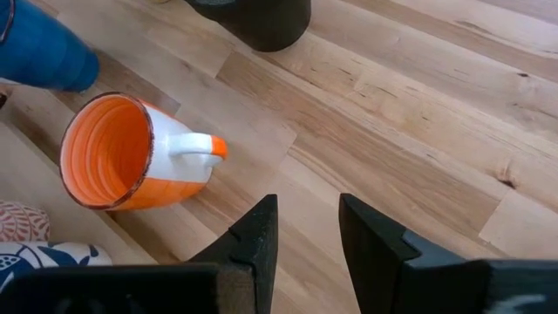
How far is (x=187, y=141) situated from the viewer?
0.673ft

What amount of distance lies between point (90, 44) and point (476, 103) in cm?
46.5

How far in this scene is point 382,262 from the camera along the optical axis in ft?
0.226

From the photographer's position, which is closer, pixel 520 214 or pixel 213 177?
pixel 520 214

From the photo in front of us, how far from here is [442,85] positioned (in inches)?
9.61

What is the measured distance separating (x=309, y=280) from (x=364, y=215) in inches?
7.27

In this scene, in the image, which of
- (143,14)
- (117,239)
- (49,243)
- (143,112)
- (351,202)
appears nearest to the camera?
(351,202)

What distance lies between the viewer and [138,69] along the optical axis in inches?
13.75

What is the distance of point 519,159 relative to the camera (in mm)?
218

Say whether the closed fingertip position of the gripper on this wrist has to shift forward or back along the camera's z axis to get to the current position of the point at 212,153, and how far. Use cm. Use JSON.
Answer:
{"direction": "forward", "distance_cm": 10.3}

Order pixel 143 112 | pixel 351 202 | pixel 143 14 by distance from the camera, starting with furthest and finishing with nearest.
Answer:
pixel 143 14 → pixel 143 112 → pixel 351 202

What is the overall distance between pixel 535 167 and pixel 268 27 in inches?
9.47

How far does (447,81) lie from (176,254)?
0.304 metres

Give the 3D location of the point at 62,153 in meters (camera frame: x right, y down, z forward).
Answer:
(-0.169, -0.004, 0.213)

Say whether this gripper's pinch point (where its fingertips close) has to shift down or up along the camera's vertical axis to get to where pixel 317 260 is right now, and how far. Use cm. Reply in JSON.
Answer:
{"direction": "down", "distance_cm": 7.1}

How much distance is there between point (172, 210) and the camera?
0.981 ft

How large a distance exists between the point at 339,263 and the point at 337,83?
0.165 m

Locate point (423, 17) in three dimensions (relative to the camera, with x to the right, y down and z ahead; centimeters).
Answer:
(12.8, -13.0, 25.9)

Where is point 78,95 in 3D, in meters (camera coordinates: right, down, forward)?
(-0.274, -0.083, 0.372)

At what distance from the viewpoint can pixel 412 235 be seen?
7.2 cm

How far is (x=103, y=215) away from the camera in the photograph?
0.274 meters

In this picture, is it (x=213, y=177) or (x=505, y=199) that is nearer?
(x=505, y=199)

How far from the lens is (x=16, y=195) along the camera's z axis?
1.008 ft

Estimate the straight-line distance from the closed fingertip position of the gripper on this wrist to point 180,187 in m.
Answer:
0.157

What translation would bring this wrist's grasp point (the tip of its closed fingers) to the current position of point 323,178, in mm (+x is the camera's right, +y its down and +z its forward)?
(24, 0, 151)

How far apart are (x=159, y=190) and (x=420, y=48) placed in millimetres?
254

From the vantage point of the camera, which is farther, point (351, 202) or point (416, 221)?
point (416, 221)
